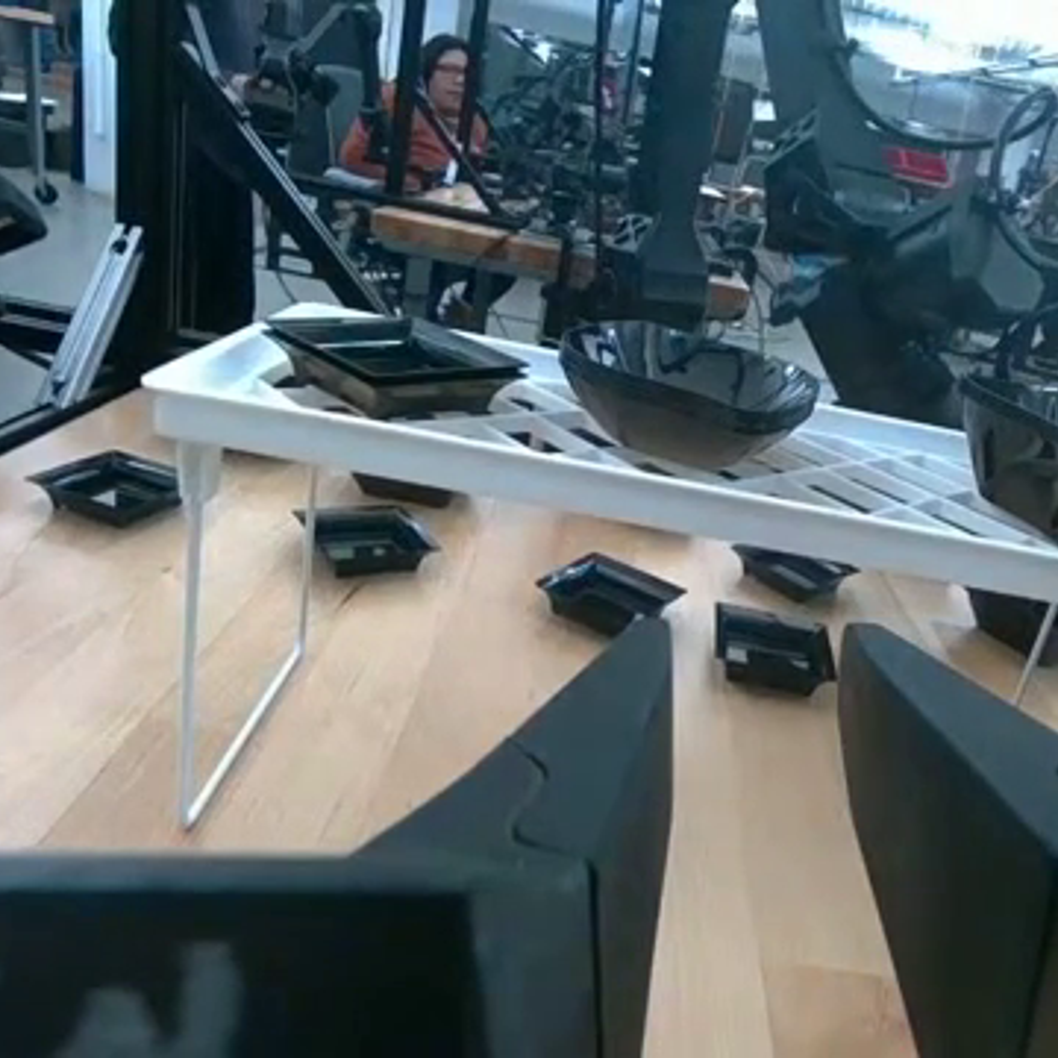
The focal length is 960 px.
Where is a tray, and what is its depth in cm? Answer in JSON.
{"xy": [792, 586], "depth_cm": 57.0}
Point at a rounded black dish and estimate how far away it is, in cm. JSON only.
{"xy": [695, 398], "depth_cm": 26.1}
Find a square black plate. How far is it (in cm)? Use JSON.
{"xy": [771, 648], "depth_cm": 47.7}
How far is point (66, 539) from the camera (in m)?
0.447
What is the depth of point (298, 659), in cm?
38.9
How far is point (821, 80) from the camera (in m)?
0.558
